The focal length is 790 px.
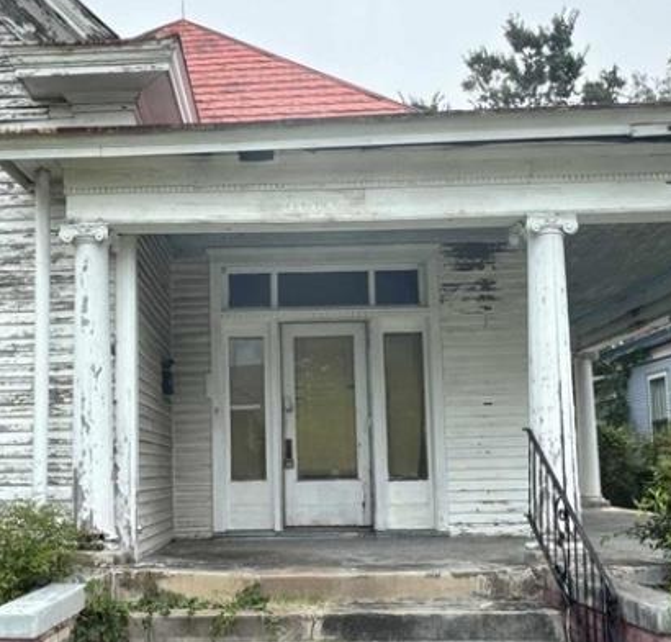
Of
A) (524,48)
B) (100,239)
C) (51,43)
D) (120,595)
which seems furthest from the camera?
(524,48)

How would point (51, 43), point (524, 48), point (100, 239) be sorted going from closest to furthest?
point (100, 239)
point (51, 43)
point (524, 48)

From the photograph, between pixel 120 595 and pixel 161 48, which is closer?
pixel 120 595

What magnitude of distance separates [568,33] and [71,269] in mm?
23570

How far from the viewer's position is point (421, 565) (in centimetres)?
508

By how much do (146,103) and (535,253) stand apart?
351cm

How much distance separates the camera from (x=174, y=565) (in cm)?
509

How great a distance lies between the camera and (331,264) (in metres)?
7.77

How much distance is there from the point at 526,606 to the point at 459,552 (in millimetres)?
1255

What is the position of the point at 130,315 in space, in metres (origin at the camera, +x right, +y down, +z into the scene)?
(-1.47, -0.03, 5.56)

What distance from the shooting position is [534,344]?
529cm

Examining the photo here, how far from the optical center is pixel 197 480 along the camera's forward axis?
733 cm

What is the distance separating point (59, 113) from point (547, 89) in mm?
22309

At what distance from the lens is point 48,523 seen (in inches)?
177

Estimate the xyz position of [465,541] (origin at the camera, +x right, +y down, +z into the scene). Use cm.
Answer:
(111, 192, 675)

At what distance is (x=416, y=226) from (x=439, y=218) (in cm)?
21

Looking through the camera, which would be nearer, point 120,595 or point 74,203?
point 120,595

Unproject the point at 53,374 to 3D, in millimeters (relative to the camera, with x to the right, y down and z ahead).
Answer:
(-2222, 426, 6031)

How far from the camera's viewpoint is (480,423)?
24.5 ft

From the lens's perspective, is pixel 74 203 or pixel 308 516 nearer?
pixel 74 203

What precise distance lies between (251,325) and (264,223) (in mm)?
2336

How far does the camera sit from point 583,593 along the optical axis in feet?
14.2

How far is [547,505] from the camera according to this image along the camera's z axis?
199 inches
